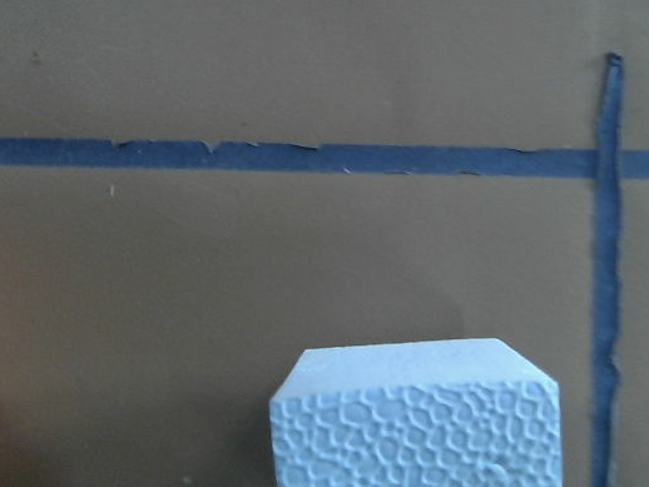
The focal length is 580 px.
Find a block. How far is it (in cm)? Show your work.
Position in the image: (461, 412)
Edges: (271, 413), (558, 413)
Apparent size = 558 - 271 = 287 px
Physical size ≈ 6.4 cm
Distance from the camera = focal length · physical size / apparent size = 580 · 6.4 / 287 = 12.9 cm
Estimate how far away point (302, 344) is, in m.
0.19
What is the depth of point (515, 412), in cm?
12.9
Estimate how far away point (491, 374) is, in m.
0.14
